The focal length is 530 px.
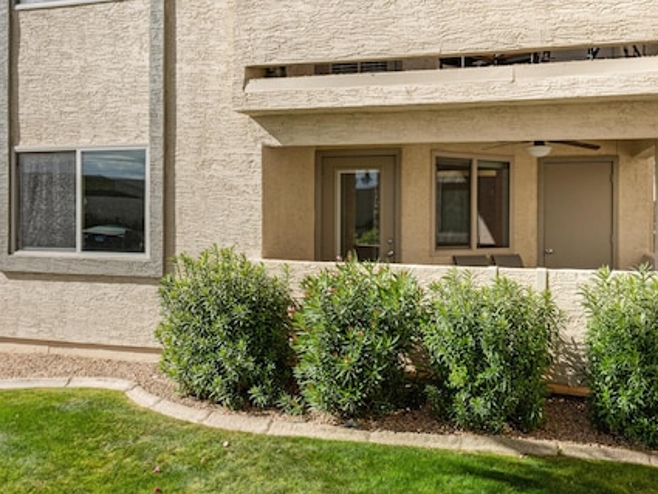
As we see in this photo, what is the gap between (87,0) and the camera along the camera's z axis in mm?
9573

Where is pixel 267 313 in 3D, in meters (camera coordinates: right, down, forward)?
(-0.81, 0.90, 7.50)

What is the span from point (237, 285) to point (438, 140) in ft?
11.8

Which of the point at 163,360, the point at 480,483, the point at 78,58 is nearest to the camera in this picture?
the point at 480,483

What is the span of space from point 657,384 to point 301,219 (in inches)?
248

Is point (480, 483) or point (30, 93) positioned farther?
point (30, 93)

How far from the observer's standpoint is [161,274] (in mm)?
9357

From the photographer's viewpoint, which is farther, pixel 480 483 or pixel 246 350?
pixel 246 350

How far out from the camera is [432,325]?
645 cm

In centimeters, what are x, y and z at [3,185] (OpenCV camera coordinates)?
(-573, -113, 1024)

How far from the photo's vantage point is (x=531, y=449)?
5809 mm

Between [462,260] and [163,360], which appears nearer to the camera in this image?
[163,360]

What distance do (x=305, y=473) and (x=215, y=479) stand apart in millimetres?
891

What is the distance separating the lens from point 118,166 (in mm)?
9583

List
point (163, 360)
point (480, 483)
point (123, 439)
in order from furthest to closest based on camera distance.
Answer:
point (163, 360) > point (123, 439) > point (480, 483)

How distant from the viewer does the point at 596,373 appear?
19.6 feet

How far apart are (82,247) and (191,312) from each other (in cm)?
329

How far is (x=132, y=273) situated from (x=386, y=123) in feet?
16.4

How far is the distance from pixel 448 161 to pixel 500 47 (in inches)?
133

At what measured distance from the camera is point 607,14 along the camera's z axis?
21.3 feet

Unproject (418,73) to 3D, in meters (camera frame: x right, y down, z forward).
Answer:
(1.32, -2.54, 7.54)

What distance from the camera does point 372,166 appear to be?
10162 millimetres

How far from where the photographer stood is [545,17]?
6769 mm
